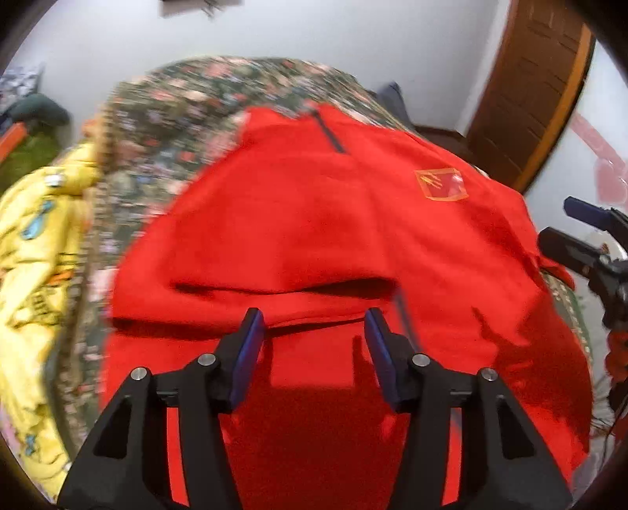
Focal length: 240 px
Which has more distance from the camera: the spot at 143,211 or the spot at 154,376?
1: the spot at 154,376
2: the spot at 143,211
Answer: 2: the spot at 143,211
i need the depth for the spot at 441,230
1: 100.7 centimetres
2: 46.3 centimetres
3: 218.9 centimetres
4: 21.3 centimetres
Answer: 4: 21.3 centimetres
Which lies at the greater depth: the spot at 225,259 or the spot at 258,79?
1: the spot at 225,259
2: the spot at 258,79
Answer: 2: the spot at 258,79
So how far away from us is the spot at 192,251 in this picture?
1: 19.7 centimetres
2: 53.6 centimetres
3: 32.5 centimetres
4: 88.3 centimetres
Answer: 1: 19.7 centimetres
